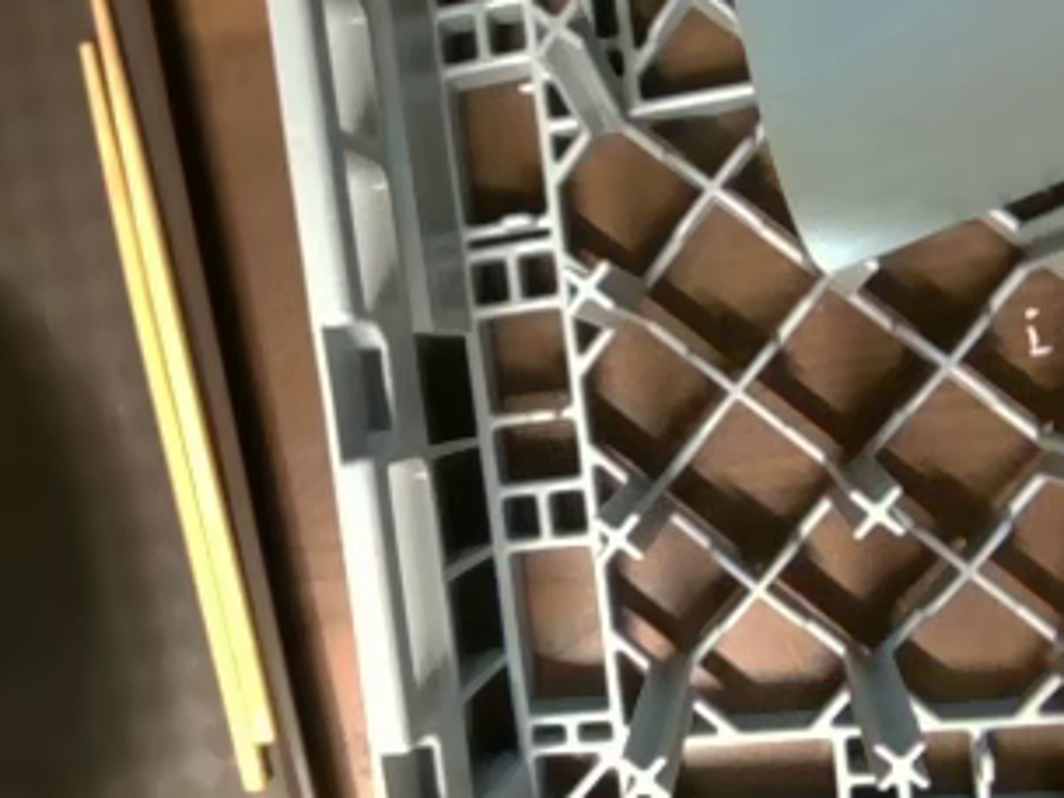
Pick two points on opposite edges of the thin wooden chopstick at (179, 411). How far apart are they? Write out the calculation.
Physical size ≈ 23.8 cm
Endpoints: (95, 44), (265, 784)
Size in pixels = √((265 - 95)² + (784 - 44)²) = 759 px
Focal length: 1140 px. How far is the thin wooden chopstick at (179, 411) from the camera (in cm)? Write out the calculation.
Distance = focal length · physical size / size in pixels = 1140 · 23.8 / 759 = 35.7 cm
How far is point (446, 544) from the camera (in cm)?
31.7
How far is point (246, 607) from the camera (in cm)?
35.7
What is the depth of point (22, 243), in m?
0.36
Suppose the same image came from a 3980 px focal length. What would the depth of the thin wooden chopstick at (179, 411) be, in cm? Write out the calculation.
Distance = focal length · physical size / size in pixels = 3980 · 23.8 / 759 = 124.8 cm
